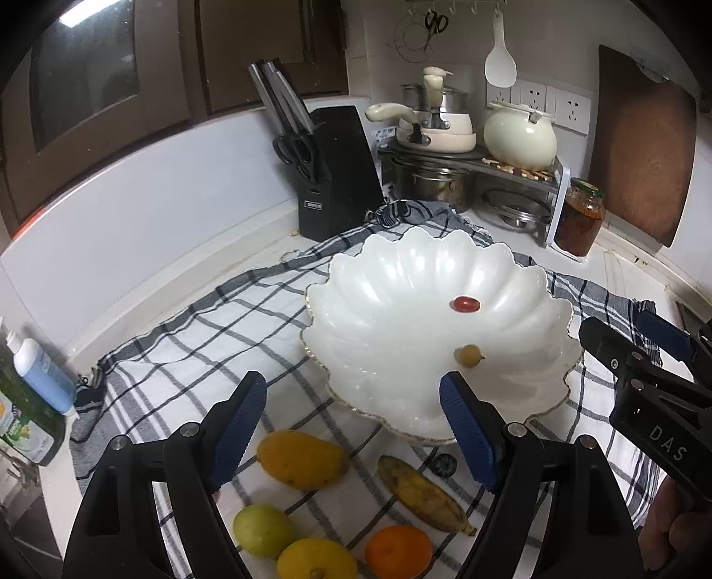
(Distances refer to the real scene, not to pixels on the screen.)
Operator: Measure point (x=184, y=418) to point (x=406, y=344), straight line. Roughly is fine.
Robot: 27 centimeters
Operator: Measure point (x=324, y=169) to point (x=146, y=246), straight line. Roughly is fine.
Robot: 30 centimeters
Operator: Measure point (x=225, y=250) to point (x=168, y=386), straight line. Roughly is fine.
Robot: 25 centimeters
Operator: Tell me how far into the scene point (x=324, y=169) sits, measured from the camera. Roughly is fine.
Robot: 39 centimeters
